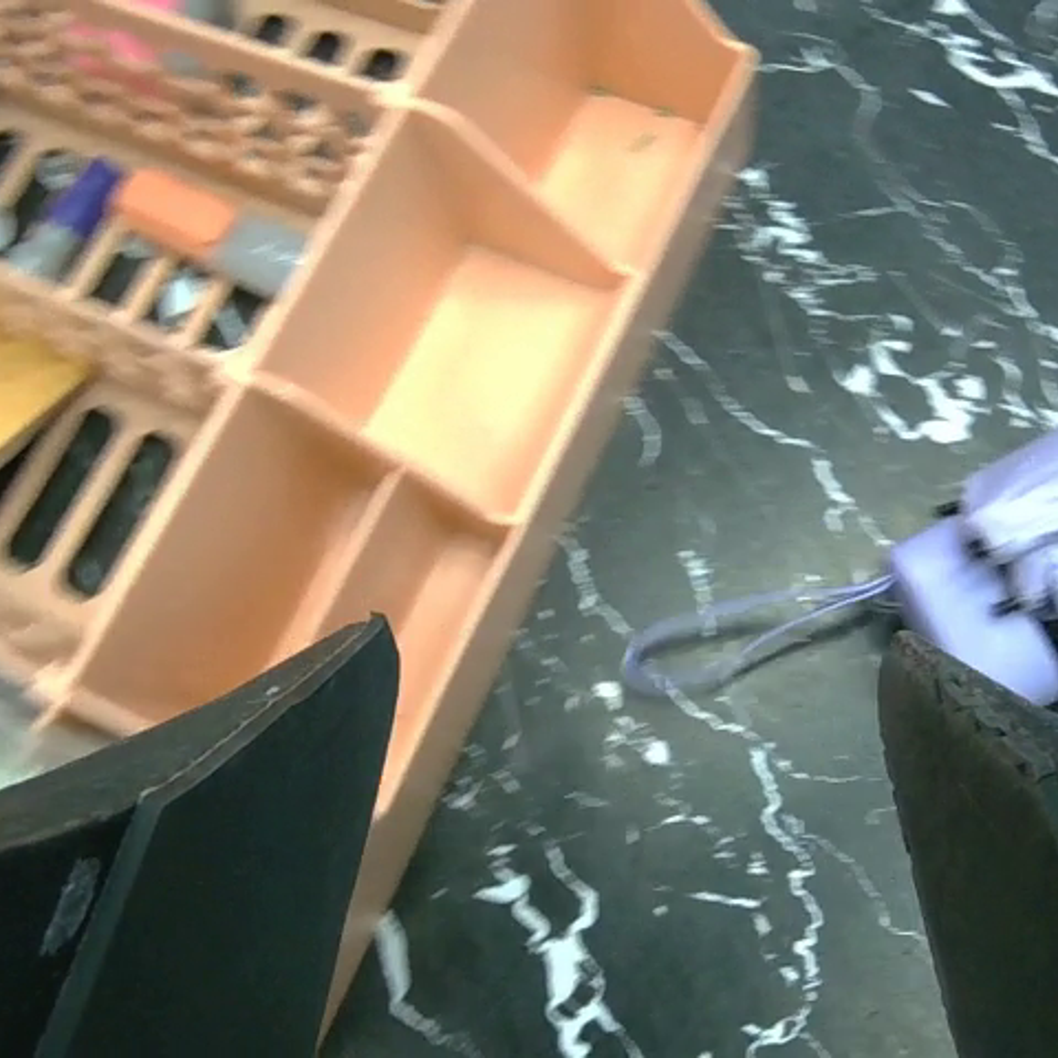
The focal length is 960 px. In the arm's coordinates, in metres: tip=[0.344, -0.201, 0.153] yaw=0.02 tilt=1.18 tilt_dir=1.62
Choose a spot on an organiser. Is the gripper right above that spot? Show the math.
Organiser: pixel (314, 457)
Spot straight below the gripper: (665, 734)
Error right in the picture ≈ -0.092 m
Error up in the picture ≈ 0.068 m
Picture right, in the arm's axes = (cos(yaw), sin(yaw)) = (cos(0.02), sin(0.02)) = (1.000, 0.020)
Picture up, in the arm's axes = (-sin(yaw), cos(yaw)) = (-0.020, 1.000)
Move = error right × picture right + error up × picture up = -0.092 × (1.000, 0.020) + 0.068 × (-0.020, 1.000) = (-0.093, 0.066) m
Target = tip + move = (0.344, -0.201) + (-0.093, 0.066) = (0.251, -0.135) m
Distance to move = √((-0.093)² + 0.066²) = 0.114 m
Lined up (within 0.02 m)? 0.114 ≥ 0.02, so no
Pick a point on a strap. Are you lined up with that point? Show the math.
Strap: pixel (697, 627)
Spot straight below the gripper: (665, 734)
Error right in the picture ≈ 0.010 m
Error up in the picture ≈ 0.031 m
Picture right, in the arm's axes = (cos(yaw), sin(yaw)) = (cos(0.02), sin(0.02)) = (1.000, 0.020)
Picture up, in the arm's axes = (-sin(yaw), cos(yaw)) = (-0.020, 1.000)
Move = error right × picture right + error up × picture up = 0.010 × (1.000, 0.020) + 0.031 × (-0.020, 1.000) = (0.009, 0.031) m
Target = tip + move = (0.344, -0.201) + (0.009, 0.031) = (0.353, -0.170) m
Distance to move = √(0.009² + 0.031²) = 0.032 m
Lined up (within 0.02 m)? 0.032 ≥ 0.02, so no
